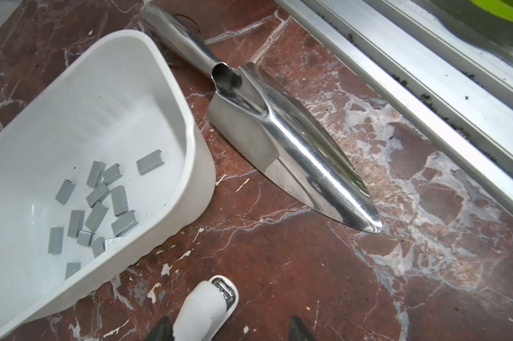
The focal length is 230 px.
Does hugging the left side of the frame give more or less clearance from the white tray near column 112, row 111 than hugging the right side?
Less.
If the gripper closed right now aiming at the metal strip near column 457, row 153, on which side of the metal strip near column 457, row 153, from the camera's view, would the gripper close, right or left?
Left.
